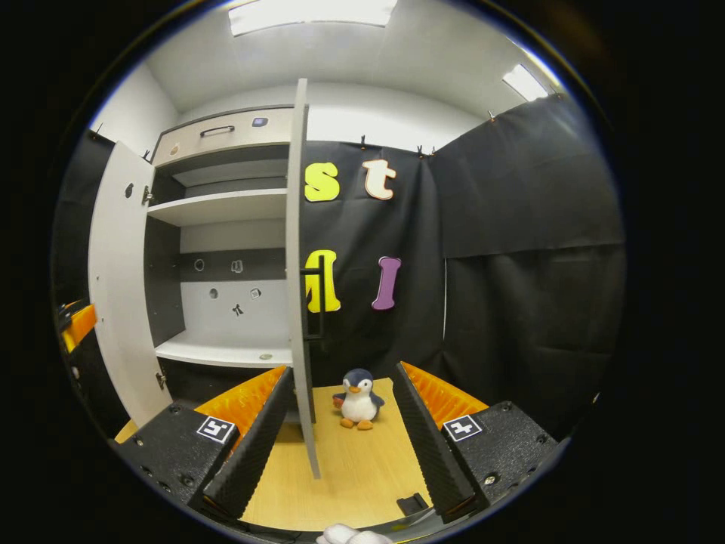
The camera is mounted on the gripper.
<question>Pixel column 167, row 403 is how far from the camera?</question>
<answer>36.4cm</answer>
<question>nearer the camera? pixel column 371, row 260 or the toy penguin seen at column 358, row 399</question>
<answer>the toy penguin seen at column 358, row 399</answer>
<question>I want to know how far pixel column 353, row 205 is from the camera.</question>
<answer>113.6cm</answer>
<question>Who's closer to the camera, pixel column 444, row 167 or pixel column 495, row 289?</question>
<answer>pixel column 495, row 289</answer>
